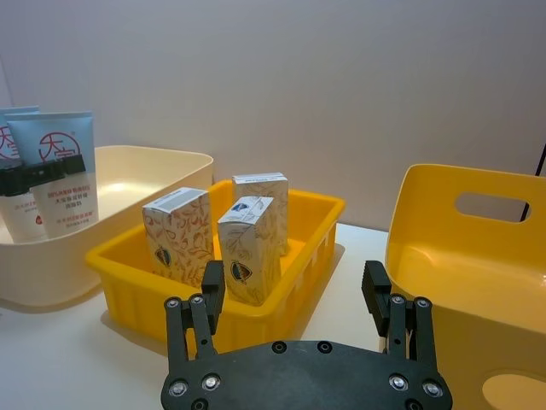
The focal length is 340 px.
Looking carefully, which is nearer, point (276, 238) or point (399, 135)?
point (276, 238)

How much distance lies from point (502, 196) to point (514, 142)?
0.07 m

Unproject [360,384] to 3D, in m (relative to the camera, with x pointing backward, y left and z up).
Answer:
(-0.104, -0.027, -0.056)

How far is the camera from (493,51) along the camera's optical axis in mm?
379

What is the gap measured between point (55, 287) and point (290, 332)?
0.23 m

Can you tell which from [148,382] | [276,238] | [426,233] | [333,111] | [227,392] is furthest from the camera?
[333,111]

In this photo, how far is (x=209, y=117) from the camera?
55.8 cm

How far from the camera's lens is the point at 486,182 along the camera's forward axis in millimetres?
394

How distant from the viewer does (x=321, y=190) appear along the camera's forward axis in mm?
526

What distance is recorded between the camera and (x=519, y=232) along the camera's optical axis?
39.4cm

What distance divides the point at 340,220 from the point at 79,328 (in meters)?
0.37

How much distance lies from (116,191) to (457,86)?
0.57 m

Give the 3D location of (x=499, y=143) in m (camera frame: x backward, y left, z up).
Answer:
(-0.410, -0.278, 0.076)

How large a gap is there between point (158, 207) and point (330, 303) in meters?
0.20

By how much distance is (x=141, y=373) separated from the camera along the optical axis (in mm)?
265

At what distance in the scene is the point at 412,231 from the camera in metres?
0.44

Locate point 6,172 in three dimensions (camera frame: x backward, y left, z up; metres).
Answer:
(-0.317, 0.256, 0.030)

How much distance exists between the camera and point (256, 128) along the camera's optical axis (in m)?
0.53

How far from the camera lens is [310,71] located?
466 millimetres

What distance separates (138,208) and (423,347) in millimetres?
338

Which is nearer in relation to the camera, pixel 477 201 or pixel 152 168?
pixel 477 201

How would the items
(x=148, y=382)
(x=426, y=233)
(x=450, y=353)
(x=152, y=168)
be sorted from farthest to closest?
(x=152, y=168) > (x=426, y=233) > (x=148, y=382) > (x=450, y=353)
